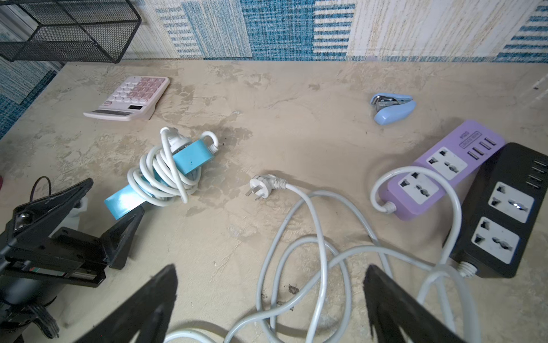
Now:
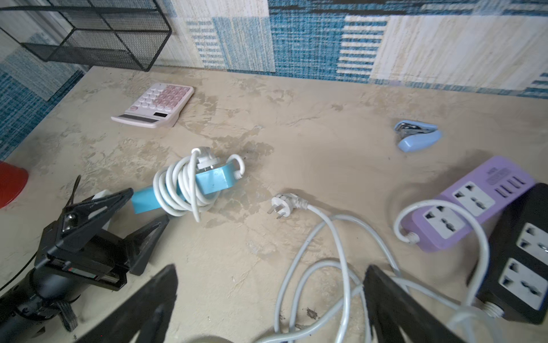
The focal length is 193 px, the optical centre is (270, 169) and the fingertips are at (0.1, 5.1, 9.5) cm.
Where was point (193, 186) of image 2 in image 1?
[173, 169]
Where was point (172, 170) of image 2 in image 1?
[145, 157]
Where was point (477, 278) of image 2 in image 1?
[451, 239]
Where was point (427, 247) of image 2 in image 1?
[404, 215]
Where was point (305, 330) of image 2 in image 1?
[286, 305]
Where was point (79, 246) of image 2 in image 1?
[37, 243]
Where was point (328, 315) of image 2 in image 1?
[306, 288]
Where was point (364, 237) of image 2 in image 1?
[343, 211]
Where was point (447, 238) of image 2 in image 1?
[422, 204]
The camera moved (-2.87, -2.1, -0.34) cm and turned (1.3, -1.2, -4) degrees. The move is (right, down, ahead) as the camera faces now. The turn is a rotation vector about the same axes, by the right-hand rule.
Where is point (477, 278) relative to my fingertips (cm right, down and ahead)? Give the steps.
Same point in image 1: (451, 239)
Lens distortion: small
With the camera's turn undone = (451, 239) rotated by (-1.3, 1.2, 4) degrees = (455, 258)
Shift in x = 455 - 477 = -22 px
Pixels from centre = 455 - 270 = 185 px
Depth = (focal length * move right - pixels from centre * move ahead) / shift = (193 * (-2.87) - 185 * (-0.34)) / (-22) = (-553.91 - (-62.9)) / (-22) = -491.01 / (-22) = 22.3 cm
Right of the camera ~ 24.0 cm
Down from the camera ~ 11.7 cm
Offset = (right, down, depth) - fingertips = (24.0, 11.7, 22.3) - (0.1, 5.1, 9.5) = (23.9, 6.6, 12.8) cm
Between the fingers? no
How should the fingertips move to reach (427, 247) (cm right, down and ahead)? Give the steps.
Same point in image 1: (404, 215)
Lens distortion: small
With the camera's turn undone = (404, 215) rotated by (-1.3, 1.2, 4) degrees = (407, 230)
Shift in x = 407 - 427 = -20 px
Pixels from centre = 407 - 270 = 137 px
Depth = (focal length * move right - pixels from centre * move ahead) / shift = (193 * (-2.87) - 137 * (-0.34)) / (-20) = (-553.91 - (-46.58)) / (-20) = -507.33 / (-20) = 25.4 cm
Right of the camera ~ 20.7 cm
Down from the camera ~ 9.6 cm
Offset = (right, down, depth) - fingertips = (20.7, 9.6, 25.4) - (0.1, 5.1, 9.5) = (20.6, 4.5, 15.9) cm
Between the fingers? no
